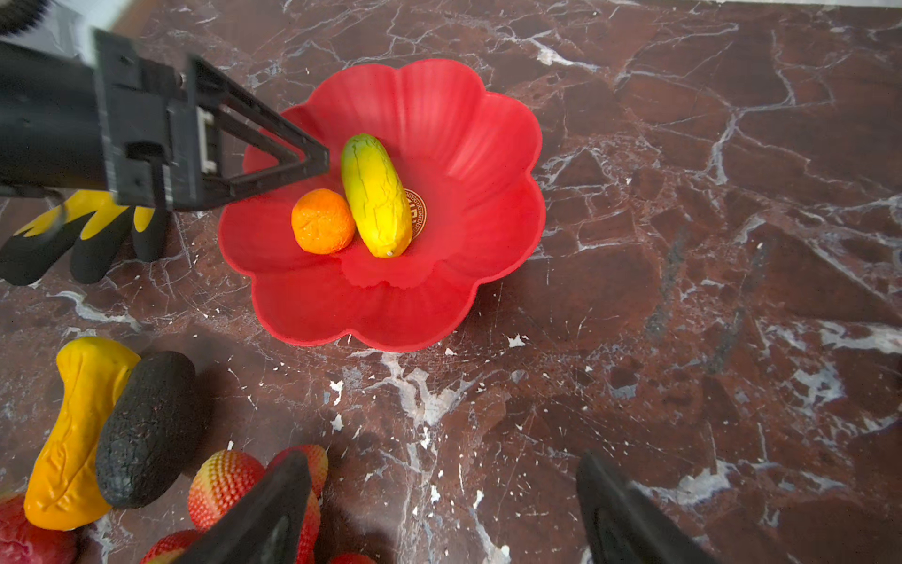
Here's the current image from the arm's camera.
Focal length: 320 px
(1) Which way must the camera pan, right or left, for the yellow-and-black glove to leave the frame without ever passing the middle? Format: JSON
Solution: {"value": "right"}
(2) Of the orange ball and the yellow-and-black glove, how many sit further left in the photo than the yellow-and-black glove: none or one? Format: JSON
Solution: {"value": "none"}
